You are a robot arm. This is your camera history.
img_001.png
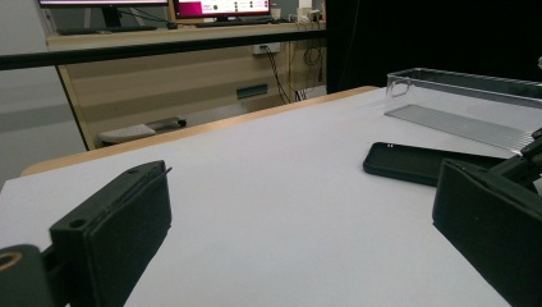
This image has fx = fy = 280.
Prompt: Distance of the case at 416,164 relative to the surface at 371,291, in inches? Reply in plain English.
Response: About 7.9 inches.

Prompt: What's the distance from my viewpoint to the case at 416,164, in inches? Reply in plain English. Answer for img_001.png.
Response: I'd say 13.3 inches.

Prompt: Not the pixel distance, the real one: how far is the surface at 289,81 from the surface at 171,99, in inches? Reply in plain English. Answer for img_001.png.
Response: approx 29.5 inches

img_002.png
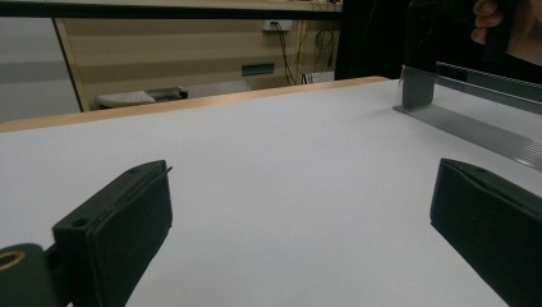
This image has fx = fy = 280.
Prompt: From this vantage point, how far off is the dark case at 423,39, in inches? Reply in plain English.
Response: The dark case at 423,39 sits about 16.8 inches away.

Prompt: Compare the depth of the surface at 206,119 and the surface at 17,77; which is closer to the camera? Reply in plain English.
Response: Closer: the surface at 206,119

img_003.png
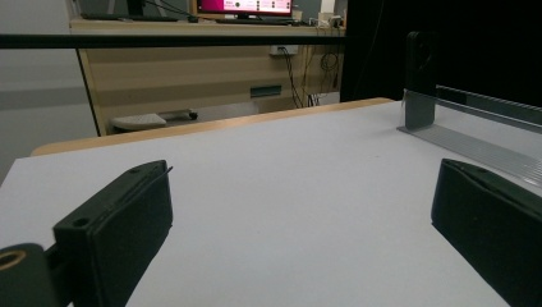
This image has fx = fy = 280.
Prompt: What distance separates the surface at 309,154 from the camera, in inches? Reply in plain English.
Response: About 15.8 inches.

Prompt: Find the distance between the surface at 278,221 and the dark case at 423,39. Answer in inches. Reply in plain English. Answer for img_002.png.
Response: It comes to 15.1 inches.

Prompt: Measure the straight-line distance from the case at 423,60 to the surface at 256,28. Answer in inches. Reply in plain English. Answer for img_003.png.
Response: They're about 46.3 inches apart.

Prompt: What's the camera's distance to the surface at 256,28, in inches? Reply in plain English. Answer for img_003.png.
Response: Looks like 58.1 inches.

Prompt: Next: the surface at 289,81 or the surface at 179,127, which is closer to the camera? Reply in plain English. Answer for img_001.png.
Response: The surface at 289,81 is the nearer one.

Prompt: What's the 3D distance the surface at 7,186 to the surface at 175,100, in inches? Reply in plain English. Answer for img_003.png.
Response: Roughly 47.9 inches in a straight line.

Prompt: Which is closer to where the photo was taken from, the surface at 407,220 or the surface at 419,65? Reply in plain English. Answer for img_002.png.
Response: The surface at 407,220, I think.

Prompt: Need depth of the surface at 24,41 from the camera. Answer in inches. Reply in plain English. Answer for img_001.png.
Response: That's 40.4 inches.

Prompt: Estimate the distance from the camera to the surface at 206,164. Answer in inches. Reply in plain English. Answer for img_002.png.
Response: Maybe 11.6 inches.

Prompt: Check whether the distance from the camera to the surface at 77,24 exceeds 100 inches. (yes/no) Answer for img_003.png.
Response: No

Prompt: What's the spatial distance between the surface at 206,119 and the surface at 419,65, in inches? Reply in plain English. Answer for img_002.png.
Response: I'd say 13.6 inches.

